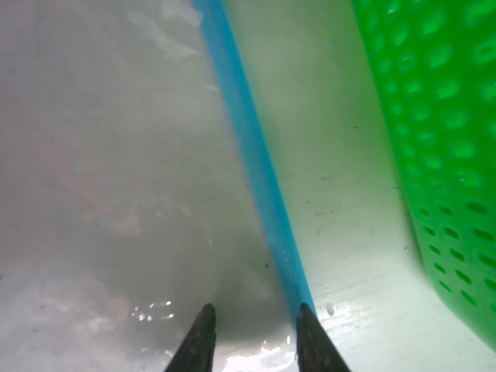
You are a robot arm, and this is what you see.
### How far left or right should I steer the arm to line up with the green plastic basket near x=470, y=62?
5.7 cm right.

